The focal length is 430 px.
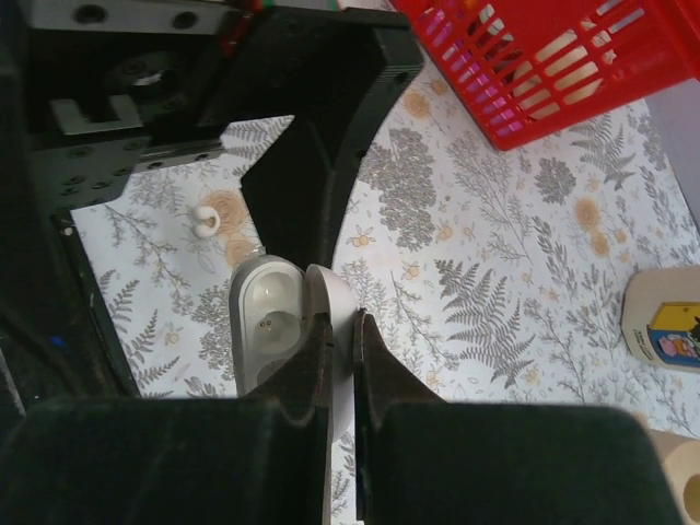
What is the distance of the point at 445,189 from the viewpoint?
0.463m

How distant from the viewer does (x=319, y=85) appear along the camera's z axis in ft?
0.476

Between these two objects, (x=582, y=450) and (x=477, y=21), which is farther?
(x=477, y=21)

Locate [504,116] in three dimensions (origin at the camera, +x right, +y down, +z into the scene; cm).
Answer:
(16.0, -15.7, 44.4)

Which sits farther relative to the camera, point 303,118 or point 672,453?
point 672,453

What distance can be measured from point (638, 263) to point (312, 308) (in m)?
0.547

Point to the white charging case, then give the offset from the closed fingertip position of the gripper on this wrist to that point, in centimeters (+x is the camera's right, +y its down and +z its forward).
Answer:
[266,317], offset (-2.7, -0.2, -0.3)

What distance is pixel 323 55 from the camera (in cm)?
12.9

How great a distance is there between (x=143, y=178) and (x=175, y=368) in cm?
16.3

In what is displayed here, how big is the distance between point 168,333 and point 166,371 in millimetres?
31

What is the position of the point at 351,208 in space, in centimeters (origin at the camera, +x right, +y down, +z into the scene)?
(0.1, -5.8, 42.4)

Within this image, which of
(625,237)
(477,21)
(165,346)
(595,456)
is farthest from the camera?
(625,237)

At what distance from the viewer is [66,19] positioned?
0.272 ft

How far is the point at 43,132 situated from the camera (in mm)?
110

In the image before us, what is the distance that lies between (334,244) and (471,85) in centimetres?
35.9

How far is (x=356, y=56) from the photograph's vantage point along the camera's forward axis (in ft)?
0.430

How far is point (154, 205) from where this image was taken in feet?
1.203

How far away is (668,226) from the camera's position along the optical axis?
569mm
